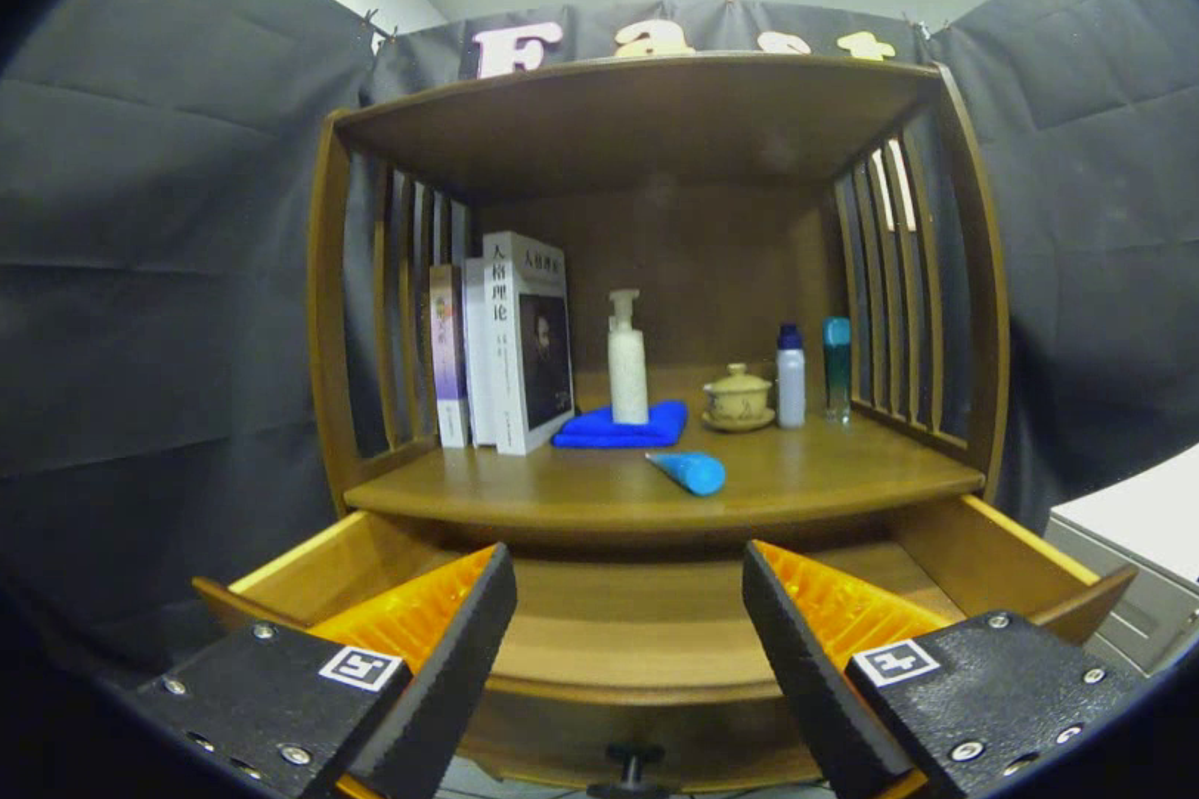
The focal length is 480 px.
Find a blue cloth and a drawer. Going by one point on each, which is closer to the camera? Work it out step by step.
Blue cloth: pixel (592, 433), depth ≈ 52.3 cm
Drawer: pixel (632, 662), depth ≈ 27.9 cm
Compare the depths: 27.9 < 52.3
Answer: drawer
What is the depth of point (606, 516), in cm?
32.2
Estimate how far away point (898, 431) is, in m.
0.46
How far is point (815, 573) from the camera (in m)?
0.12
